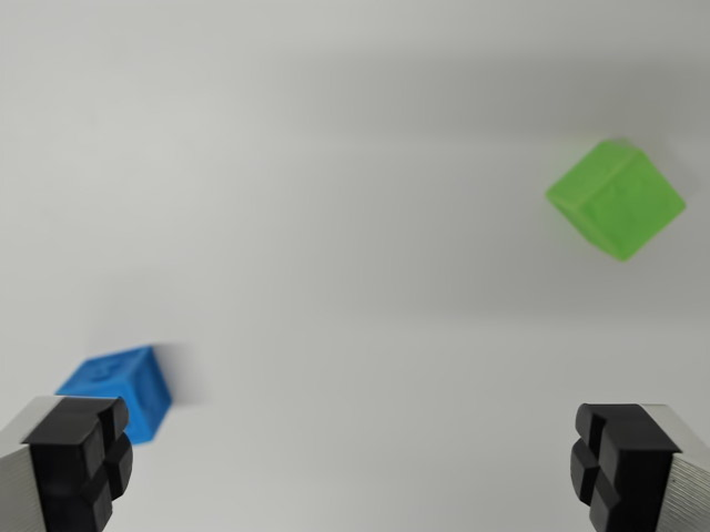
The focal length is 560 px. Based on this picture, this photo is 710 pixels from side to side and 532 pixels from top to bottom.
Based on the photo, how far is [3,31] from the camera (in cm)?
37.5

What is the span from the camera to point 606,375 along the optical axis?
463mm

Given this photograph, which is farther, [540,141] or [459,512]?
[459,512]

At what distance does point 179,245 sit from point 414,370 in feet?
0.683

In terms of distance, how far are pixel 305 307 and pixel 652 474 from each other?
35.9 centimetres

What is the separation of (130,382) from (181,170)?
0.509 ft

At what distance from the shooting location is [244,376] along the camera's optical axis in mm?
453

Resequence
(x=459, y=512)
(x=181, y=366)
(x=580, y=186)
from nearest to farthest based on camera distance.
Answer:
(x=580, y=186), (x=181, y=366), (x=459, y=512)

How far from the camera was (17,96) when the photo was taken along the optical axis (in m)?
0.387

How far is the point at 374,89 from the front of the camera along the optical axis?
0.393 m

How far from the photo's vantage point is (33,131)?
0.394m

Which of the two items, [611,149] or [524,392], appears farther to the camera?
[524,392]

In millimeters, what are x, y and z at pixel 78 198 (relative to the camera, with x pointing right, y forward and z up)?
(-206, 408, 50)

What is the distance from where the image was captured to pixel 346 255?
426 mm

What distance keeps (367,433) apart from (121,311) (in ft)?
0.722

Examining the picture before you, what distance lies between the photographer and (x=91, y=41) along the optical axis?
37.8cm

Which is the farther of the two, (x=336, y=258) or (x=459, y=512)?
(x=459, y=512)

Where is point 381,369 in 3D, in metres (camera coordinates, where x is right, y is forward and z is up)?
(0.014, 0.455, -0.083)

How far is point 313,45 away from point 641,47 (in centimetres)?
22.6

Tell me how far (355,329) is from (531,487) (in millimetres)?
214

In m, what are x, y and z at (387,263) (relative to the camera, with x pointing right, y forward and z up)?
(0.018, 0.429, 0.004)

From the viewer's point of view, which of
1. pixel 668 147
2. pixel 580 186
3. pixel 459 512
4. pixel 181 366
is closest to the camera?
pixel 580 186

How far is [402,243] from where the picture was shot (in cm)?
42.5
